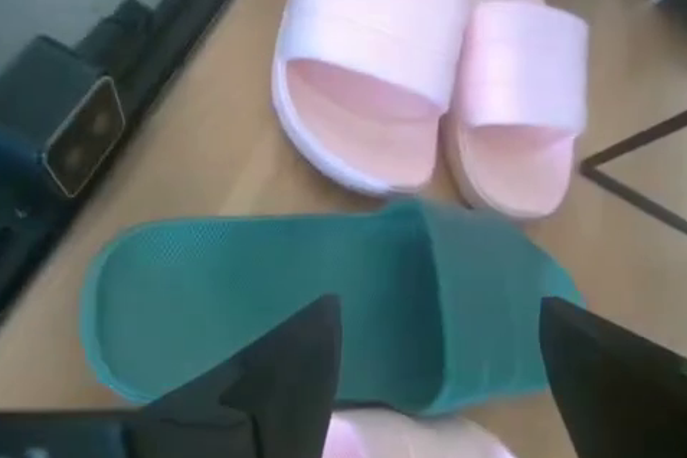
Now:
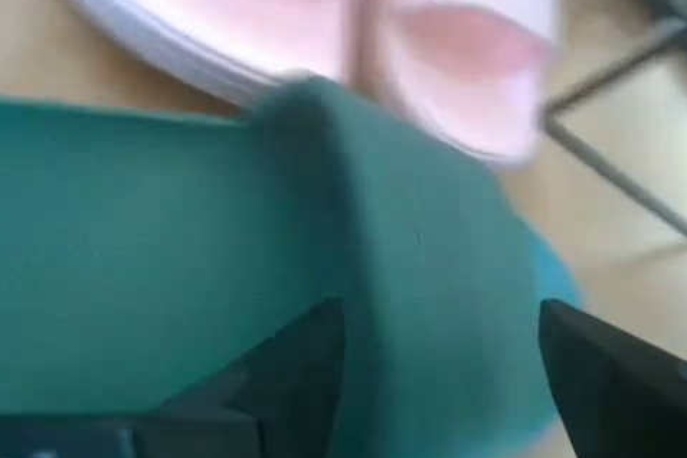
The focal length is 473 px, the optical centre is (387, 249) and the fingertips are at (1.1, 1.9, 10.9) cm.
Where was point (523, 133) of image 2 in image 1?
[557, 191]
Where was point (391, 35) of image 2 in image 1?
[463, 139]
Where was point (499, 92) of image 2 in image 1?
[540, 162]
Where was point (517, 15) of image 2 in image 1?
[546, 121]
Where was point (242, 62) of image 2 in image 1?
[377, 179]
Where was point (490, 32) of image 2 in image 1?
[531, 132]
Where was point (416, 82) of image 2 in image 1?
[479, 165]
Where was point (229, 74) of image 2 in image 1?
[370, 186]
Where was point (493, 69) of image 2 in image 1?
[536, 145]
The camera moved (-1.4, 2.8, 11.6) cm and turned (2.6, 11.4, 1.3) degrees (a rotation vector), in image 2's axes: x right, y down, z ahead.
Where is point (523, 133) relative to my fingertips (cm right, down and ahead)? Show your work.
Same point in image 1: (557, 191)
Lens distortion: small
With the camera's turn undone = (557, 191) rotated by (-2.6, -11.4, -1.3) degrees = (455, 212)
Parallax in y = 212 − 133 = 79 px
Pixels from centre = 212 − 249 = -37 px
Depth = (focal length × move down − pixels from centre × move ahead) ÷ parallax = (473 × 2.8 − (-37) × 11.6) ÷ 79 = (1324.4 − (-429.2)) ÷ 79 = 1753.6 ÷ 79 = 22.2 cm
Right of the camera = (x − centre x) × depth ÷ focal length = (523 − 387) × 22.2 ÷ 473 = 6.4 cm
Down from the camera = (y − centre y) × depth ÷ focal length = (133 − 249) × 22.2 ÷ 473 = -5.4 cm
From the fingertips = (right, down, depth) − fingertips = (6.4, -5.4, 22.2) − (1.1, 1.9, 10.9) = (5.3, -7.3, 11.3) cm
Is that point where the fingertips would close? no
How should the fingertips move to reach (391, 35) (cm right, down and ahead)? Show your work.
Same point in image 1: (463, 139)
Lens distortion: small
With the camera's turn undone = (463, 139) rotated by (-2.6, -11.4, -1.3) degrees = (366, 162)
Parallax in y = 162 − 35 = 127 px
Pixels from centre = 162 − 249 = -87 px
Depth = (focal length × move down − pixels from centre × move ahead) ÷ parallax = (473 × 2.8 − (-87) × 11.6) ÷ 127 = (1324.4 − (-1009.2)) ÷ 127 = 2333.6 ÷ 127 = 18.4 cm
Right of the camera = (x − centre x) × depth ÷ focal length = (391 − 387) × 18.4 ÷ 473 = 0.2 cm
Down from the camera = (y − centre y) × depth ÷ focal length = (35 − 249) × 18.4 ÷ 473 = -8.3 cm
From the fingertips = (right, down, depth) − fingertips = (0.2, -8.3, 18.4) − (1.1, 1.9, 10.9) = (-0.9, -10.2, 7.5) cm
Is that point where the fingertips would close? no
